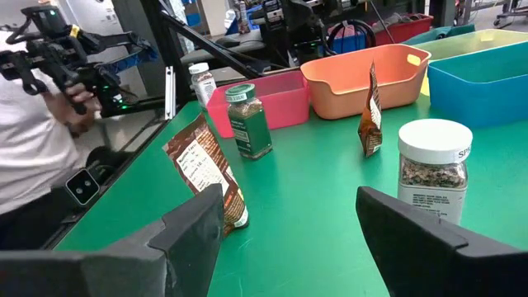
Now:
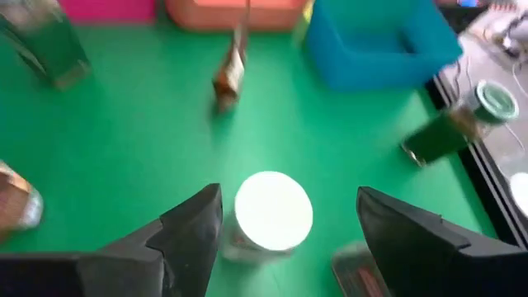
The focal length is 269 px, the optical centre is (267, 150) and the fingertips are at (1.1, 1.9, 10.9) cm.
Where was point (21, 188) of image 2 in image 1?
[241, 198]
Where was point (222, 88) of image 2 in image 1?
[366, 131]
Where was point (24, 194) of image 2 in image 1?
[242, 203]
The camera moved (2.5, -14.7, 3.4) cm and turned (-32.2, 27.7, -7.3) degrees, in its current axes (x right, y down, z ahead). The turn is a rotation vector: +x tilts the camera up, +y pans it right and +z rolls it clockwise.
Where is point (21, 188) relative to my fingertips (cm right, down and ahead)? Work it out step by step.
In image 1: (241, 198)
Lens distortion: small
With the camera's turn undone = (241, 198) rotated by (32.2, -27.7, 7.3) degrees = (82, 16)
Shift in y = 16 - 188 = -172 px
Pixels from centre = 16 - 150 = -134 px
Depth = (focal length * move down - pixels from centre * move ahead) / shift = (269 * (-14.7) - (-134) * 3.4) / (-172) = (-3954.3 - (-455.6)) / (-172) = -3498.7 / (-172) = 20.3 cm
Right of the camera: about -18.9 cm
Down from the camera: about 2.9 cm
Offset = (right, down, depth) - fingertips = (-18.9, 2.9, 20.3) - (1.1, 1.9, 10.9) = (-20.0, 1.0, 9.4) cm
Between the fingers? no
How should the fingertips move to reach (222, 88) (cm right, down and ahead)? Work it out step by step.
In image 1: (366, 131)
Lens distortion: small
With the camera's turn undone = (366, 131) rotated by (32.2, -27.7, 7.3) degrees = (248, -35)
Shift in y = -35 - 88 = -123 px
Pixels from centre = -35 - 150 = -185 px
Depth = (focal length * move down - pixels from centre * move ahead) / shift = (269 * (-14.7) - (-185) * 3.4) / (-123) = (-3954.3 - (-629)) / (-123) = -3325.3 / (-123) = 27.0 cm
Right of the camera = (x - centre x) * depth / focal length = (222 - 267) * 27.0 / 269 = -4.5 cm
Down from the camera = (y - centre y) * depth / focal length = (88 - 150) * 27.0 / 269 = -6.2 cm
Offset = (right, down, depth) - fingertips = (-4.5, -6.2, 27.0) - (1.1, 1.9, 10.9) = (-5.6, -8.1, 16.1) cm
Between the fingers? no
